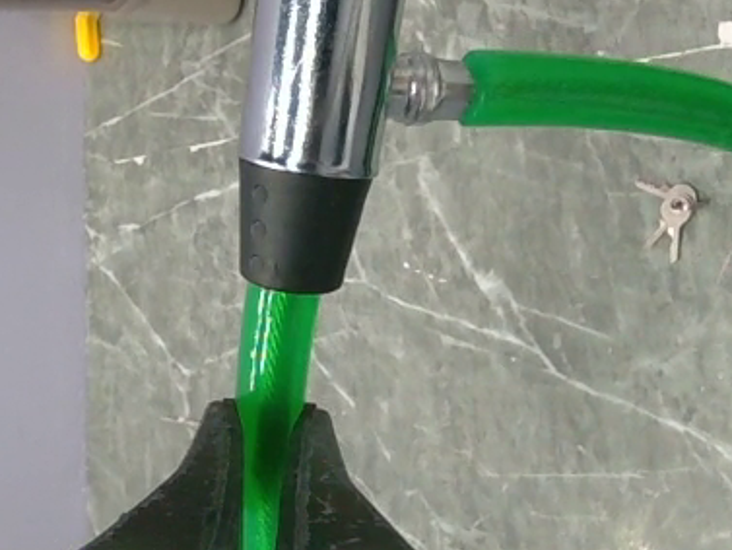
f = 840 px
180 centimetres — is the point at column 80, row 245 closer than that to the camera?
yes
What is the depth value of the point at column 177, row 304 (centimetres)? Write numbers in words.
sixty-nine centimetres
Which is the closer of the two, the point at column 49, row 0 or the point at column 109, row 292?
the point at column 49, row 0
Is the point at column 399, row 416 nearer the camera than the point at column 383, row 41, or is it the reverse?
the point at column 383, row 41
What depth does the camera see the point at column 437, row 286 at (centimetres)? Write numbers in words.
fifty-two centimetres
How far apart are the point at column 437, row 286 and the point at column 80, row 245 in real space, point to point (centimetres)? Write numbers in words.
forty-one centimetres
